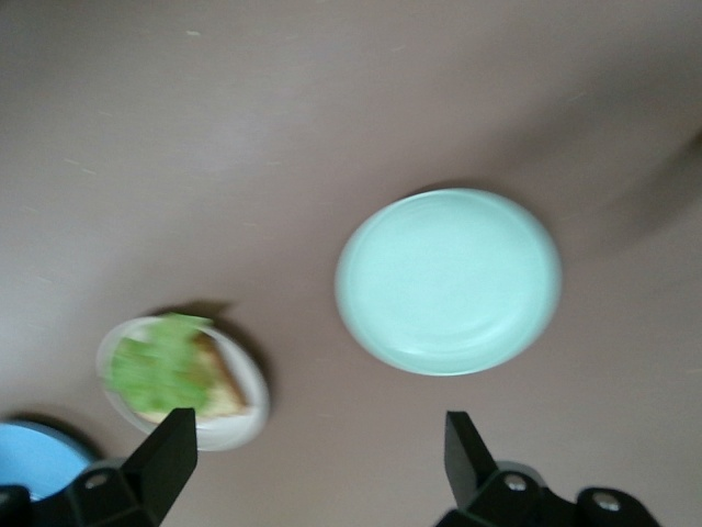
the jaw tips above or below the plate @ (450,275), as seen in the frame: below
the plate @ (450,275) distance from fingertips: 28.1 cm
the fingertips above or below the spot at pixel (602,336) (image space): below
